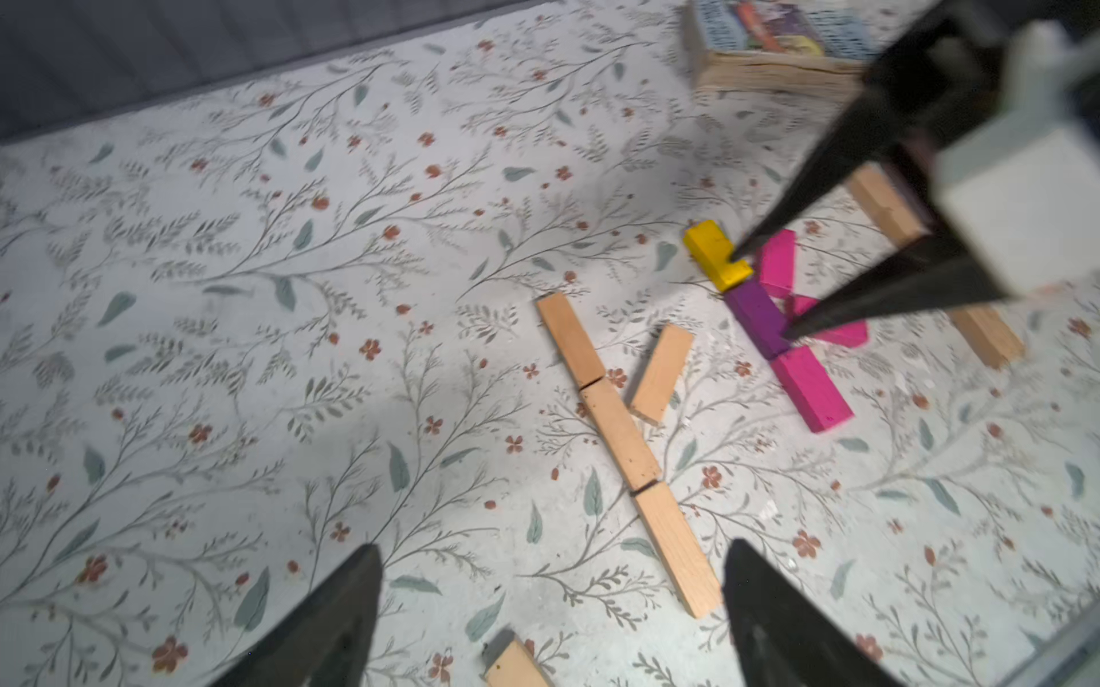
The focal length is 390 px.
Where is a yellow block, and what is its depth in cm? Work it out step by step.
Pixel: (713, 253)
Edges: (693, 226), (738, 284)
Size in the image = √((738 - 693)² + (284 - 226)²) = 73 px
Actual size ≈ 6.1 cm
Depth = focal length × actual size / size in the image = 390 × 6.1 / 73 = 32.6 cm
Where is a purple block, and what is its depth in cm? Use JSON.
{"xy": [759, 318], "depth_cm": 31.3}
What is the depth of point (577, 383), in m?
0.294
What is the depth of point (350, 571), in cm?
8.2
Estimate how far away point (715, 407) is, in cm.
30.0
